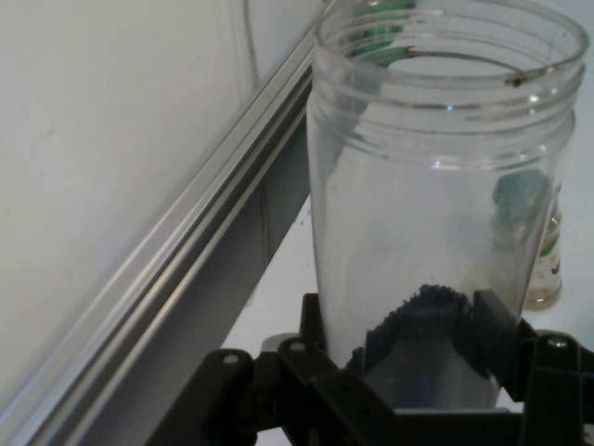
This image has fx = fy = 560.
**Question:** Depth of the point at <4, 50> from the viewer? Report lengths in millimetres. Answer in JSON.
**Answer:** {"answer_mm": 481}

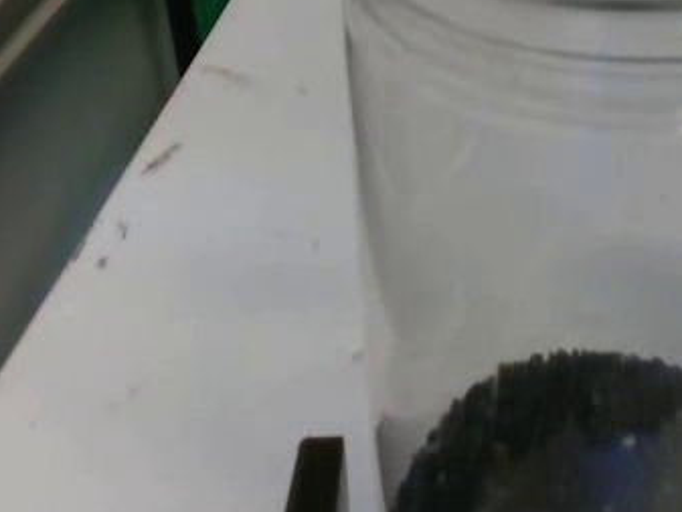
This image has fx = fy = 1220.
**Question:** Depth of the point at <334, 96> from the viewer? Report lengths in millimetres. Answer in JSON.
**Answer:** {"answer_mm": 435}

